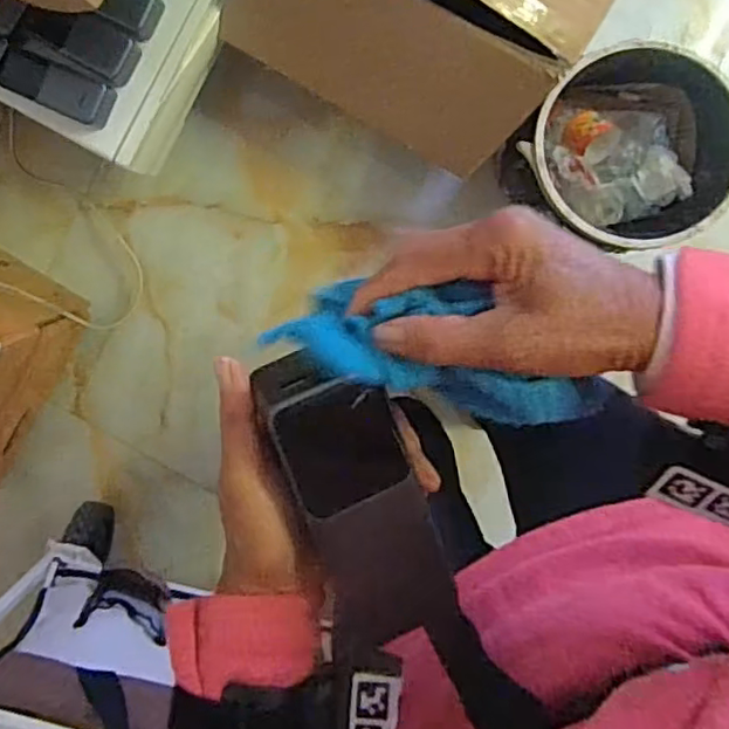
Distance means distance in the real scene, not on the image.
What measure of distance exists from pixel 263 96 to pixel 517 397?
870 mm

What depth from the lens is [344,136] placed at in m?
1.068

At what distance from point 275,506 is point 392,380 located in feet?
0.269

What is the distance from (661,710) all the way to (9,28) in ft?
2.701

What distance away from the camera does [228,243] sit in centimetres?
110.3

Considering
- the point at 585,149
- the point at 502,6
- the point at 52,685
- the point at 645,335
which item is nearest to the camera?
the point at 645,335

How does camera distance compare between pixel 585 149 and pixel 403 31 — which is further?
pixel 585 149

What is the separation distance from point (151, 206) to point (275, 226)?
216 millimetres

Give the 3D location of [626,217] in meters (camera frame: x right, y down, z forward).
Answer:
(0.336, -0.208, 0.955)

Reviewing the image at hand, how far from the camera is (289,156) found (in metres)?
1.070

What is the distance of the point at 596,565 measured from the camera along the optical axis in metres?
0.433

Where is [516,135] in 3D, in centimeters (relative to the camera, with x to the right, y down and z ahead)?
(17.8, -28.3, 82.4)

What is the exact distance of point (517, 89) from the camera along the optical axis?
2.499 ft

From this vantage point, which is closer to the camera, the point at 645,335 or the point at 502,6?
the point at 645,335

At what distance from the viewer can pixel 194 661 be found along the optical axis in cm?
33.9

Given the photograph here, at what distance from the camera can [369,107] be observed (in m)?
0.861

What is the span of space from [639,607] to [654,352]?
16.0 centimetres

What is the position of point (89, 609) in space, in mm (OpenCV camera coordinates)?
(-334, 280, 842)

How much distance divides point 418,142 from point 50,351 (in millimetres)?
611

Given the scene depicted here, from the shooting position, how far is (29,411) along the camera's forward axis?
1.020 meters

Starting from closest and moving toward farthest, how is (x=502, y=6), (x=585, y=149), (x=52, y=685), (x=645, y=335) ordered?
(x=645, y=335)
(x=502, y=6)
(x=52, y=685)
(x=585, y=149)

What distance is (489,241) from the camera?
0.939 feet

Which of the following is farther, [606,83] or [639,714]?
[606,83]
